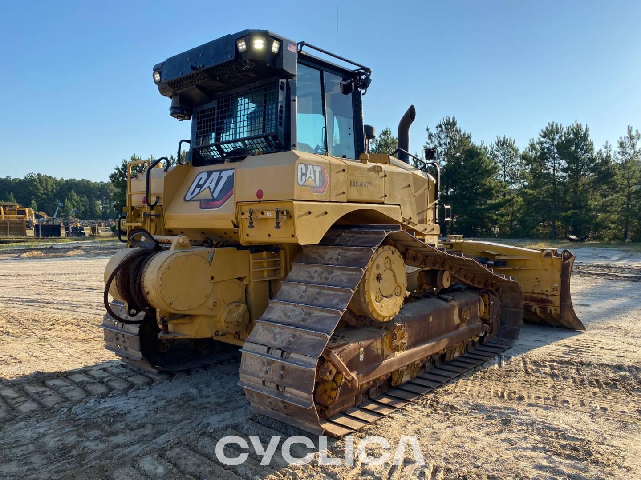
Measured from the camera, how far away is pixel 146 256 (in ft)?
14.7

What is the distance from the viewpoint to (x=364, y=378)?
4.06m

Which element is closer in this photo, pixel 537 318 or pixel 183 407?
pixel 183 407

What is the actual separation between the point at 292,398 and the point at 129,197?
341 cm

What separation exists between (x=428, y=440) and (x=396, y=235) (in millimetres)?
1859

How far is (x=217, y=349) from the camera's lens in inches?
237

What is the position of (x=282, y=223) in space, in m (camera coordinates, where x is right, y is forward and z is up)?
(-0.33, 3.84, 0.14)

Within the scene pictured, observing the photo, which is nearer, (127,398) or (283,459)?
(283,459)

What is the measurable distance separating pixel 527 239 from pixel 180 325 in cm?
2933

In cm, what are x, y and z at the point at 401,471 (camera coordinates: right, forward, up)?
(59, 326, -170)

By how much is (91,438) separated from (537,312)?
22.7ft

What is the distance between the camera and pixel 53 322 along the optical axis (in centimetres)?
818

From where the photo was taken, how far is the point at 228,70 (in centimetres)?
454

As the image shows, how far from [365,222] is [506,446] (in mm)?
2534

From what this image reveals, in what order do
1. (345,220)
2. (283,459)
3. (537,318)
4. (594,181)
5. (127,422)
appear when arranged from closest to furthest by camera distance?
(283,459)
(127,422)
(345,220)
(537,318)
(594,181)

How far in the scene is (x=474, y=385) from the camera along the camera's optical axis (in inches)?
199

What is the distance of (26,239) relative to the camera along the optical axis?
1352 inches

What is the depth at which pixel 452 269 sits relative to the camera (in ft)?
18.8

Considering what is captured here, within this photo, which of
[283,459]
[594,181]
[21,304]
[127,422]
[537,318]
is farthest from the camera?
[594,181]

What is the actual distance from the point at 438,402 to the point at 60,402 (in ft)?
12.6

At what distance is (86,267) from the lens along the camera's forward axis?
55.3 ft

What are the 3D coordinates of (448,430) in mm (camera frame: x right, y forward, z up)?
(1135, 3932, -1681)
